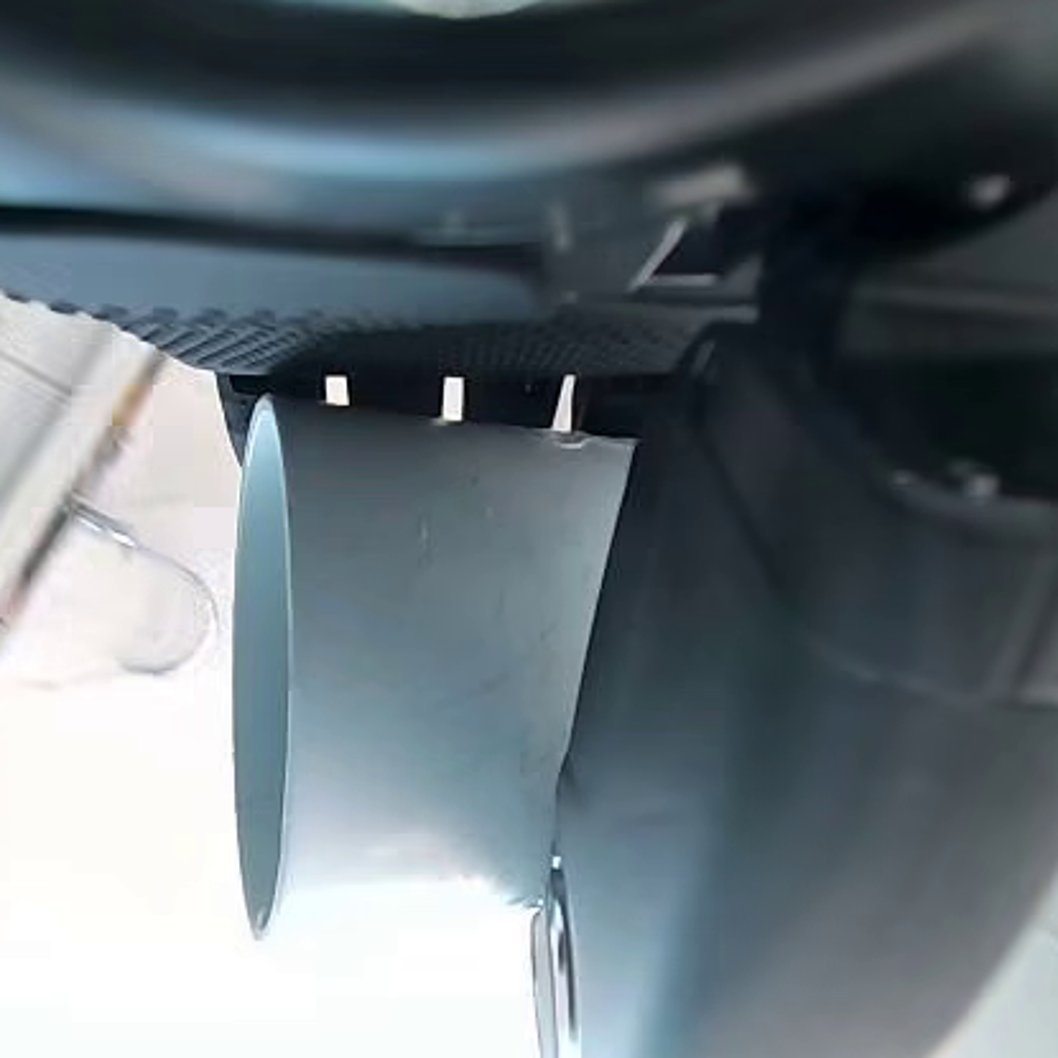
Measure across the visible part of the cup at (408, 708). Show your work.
Physical size ≈ 6.4 cm
Edges: (383, 926), (442, 422)
Size in the image = √((442 − 383)² + (926 − 422)²) = 507 px
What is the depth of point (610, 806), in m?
0.067
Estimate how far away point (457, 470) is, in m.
0.097
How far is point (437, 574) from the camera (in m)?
0.090
